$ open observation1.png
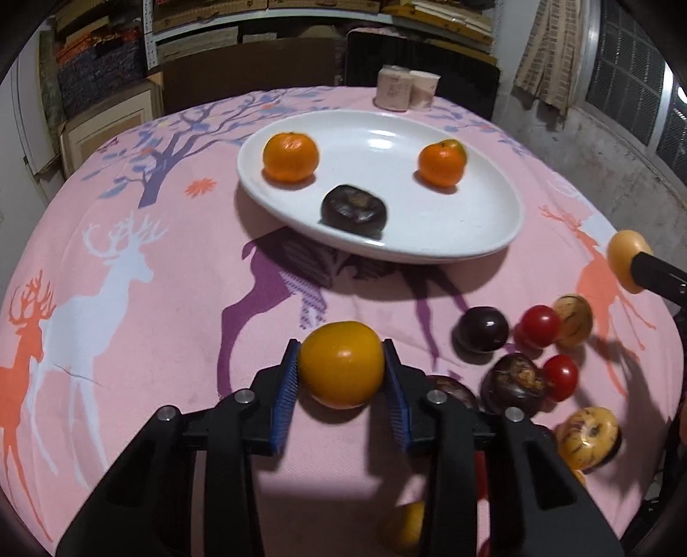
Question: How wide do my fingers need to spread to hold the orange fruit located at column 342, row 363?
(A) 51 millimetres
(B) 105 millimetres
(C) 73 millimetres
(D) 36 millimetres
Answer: D

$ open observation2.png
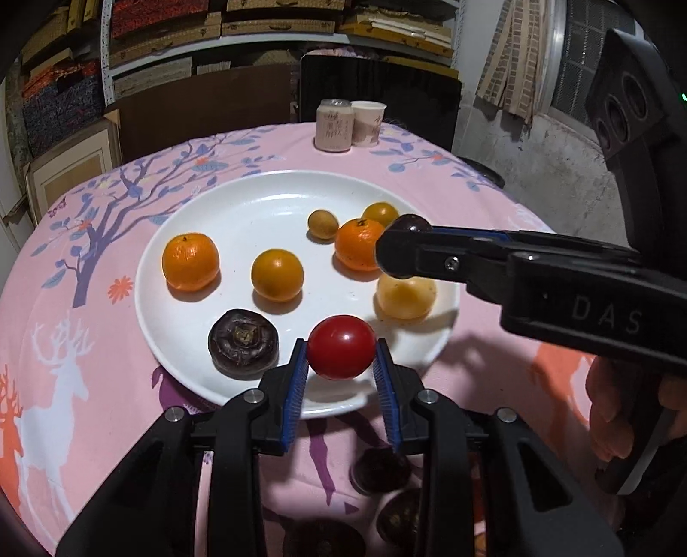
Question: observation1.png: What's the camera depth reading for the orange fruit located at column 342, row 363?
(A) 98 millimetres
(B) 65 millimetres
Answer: A

